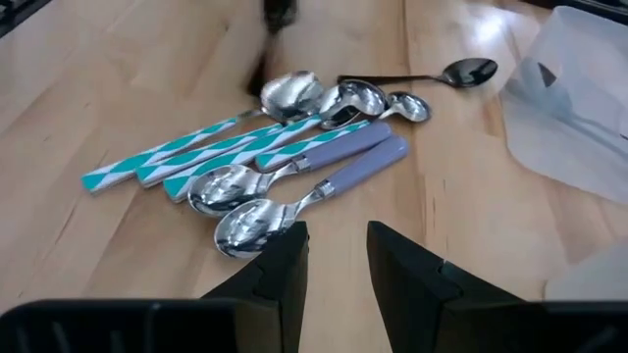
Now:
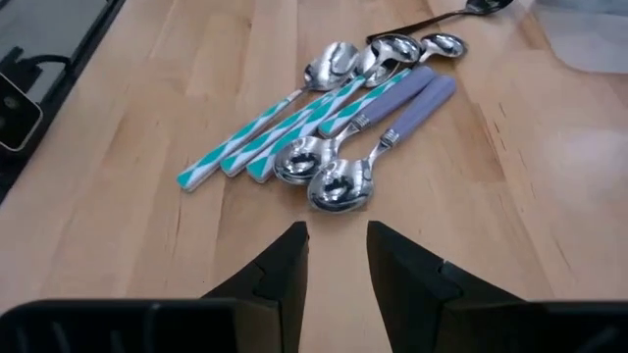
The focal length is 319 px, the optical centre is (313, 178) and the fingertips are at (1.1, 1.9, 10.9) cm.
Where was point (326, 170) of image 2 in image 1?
[244, 208]
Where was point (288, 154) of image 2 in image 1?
[205, 183]
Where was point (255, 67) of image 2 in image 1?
[215, 75]
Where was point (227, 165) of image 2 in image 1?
[144, 173]
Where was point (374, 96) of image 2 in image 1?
[323, 140]
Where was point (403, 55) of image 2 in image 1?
[367, 106]
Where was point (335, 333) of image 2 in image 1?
out of view
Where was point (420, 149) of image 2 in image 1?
[352, 208]
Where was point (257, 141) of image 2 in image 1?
[185, 157]
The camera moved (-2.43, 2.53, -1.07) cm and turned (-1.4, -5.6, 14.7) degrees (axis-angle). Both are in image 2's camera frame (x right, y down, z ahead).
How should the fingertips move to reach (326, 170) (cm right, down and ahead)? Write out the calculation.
Match in image 1: (244, 208)
Lens distortion: small
With the camera's turn undone = (244, 208) rotated by (1.4, 5.6, -14.7) degrees = (285, 212)
Parallax in y = 212 - 170 = 42 px
Pixels from centre = 212 - 178 = 34 px
Depth = (focal length × move down - pixels from centre × move ahead) / parallax = (319 × 2.53 - 34 × (-1.07)) / 42 = (807.07 - (-36.38)) / 42 = 843.45 / 42 = 20.1 cm
Right of the camera = (x - centre x) × depth / focal length = (326 - 313) × 20.1 / 319 = 0.8 cm
Down from the camera = (y - centre y) × depth / focal length = (170 - 178) × 20.1 / 319 = -0.5 cm
From the fingertips = (right, down, depth) - fingertips = (0.8, -0.5, 20.1) - (1.1, 1.9, 10.9) = (-0.3, -2.4, 9.2) cm
Between the fingers? no
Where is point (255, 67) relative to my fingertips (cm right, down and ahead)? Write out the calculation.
Match in image 1: (215, 75)
Lens distortion: small
With the camera's turn undone = (215, 75) rotated by (1.4, 5.6, -14.7) degrees = (224, 93)
Parallax in x = 224 - 255 = -31 px
Pixels from centre = 224 - 313 = -89 px
Depth = (focal length × move right - pixels from centre × move ahead) / parallax = (319 × (-2.43) - (-89) × (-1.07)) / (-31) = (-775.17 - 95.23) / (-31) = -870.4 / (-31) = 28.1 cm
Right of the camera = (x - centre x) × depth / focal length = (255 - 313) × 28.1 / 319 = -5.1 cm
Down from the camera = (y - centre y) × depth / focal length = (67 - 178) × 28.1 / 319 = -9.8 cm
From the fingertips = (right, down, depth) - fingertips = (-5.1, -9.8, 28.1) - (1.1, 1.9, 10.9) = (-6.2, -11.7, 17.2) cm
Between the fingers? no
